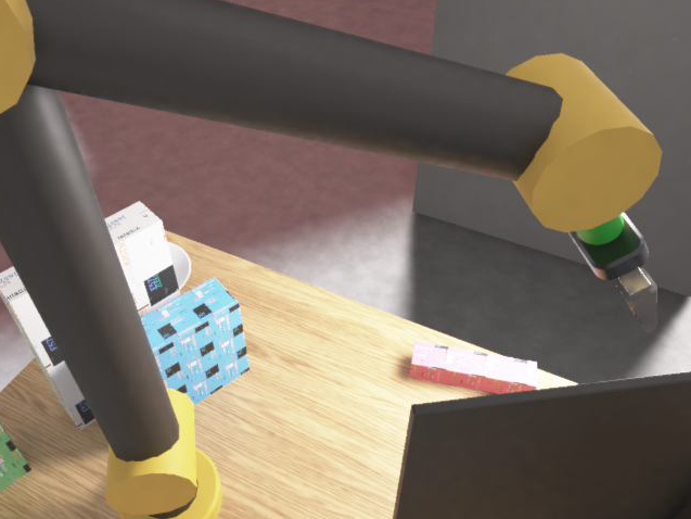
- How far away does the point at [3, 216] sit from the point where this was shot? No need to be exact.
- 412 mm
- Depth-wise, the point at [238, 374] or the point at [593, 470]: which comes first?
- the point at [593, 470]
- When you look at this photo, can you tell me which of the two, the point at [149, 269] or the point at [652, 191], is positioned farther away from the camera that took it?
- the point at [652, 191]
- Which is farther out, the point at [217, 484] or the point at [523, 410]?
- the point at [217, 484]
- What is the Euclidean distance between the point at [593, 470] and the point at [238, 374]? No need to be exact.
- 568 mm
